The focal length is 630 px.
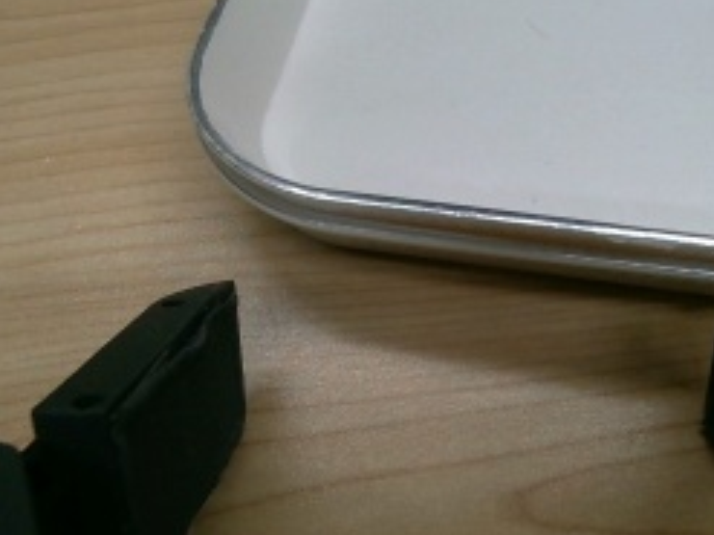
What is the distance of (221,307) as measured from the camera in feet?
0.276

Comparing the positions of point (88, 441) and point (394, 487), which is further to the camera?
point (394, 487)

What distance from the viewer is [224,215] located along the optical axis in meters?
0.127

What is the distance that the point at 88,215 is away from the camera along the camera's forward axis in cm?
13.0

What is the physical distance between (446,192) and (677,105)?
0.052 metres

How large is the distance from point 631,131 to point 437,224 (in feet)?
0.173

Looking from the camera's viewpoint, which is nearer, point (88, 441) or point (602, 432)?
point (88, 441)

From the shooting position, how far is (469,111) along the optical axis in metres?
0.127

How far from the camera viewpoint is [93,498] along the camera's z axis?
0.210ft

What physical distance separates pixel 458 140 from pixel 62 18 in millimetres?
105

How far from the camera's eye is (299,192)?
0.323 ft

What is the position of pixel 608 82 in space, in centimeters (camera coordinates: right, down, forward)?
(5.3, -3.9, 12.8)

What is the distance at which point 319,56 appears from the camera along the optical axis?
13.8 centimetres

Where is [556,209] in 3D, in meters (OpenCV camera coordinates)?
(0.037, -0.011, 0.114)

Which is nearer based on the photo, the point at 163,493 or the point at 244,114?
the point at 163,493

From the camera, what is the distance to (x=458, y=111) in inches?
5.01

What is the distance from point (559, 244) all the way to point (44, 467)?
0.072 meters

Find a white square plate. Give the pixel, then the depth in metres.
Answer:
[611,96], 0.126 metres
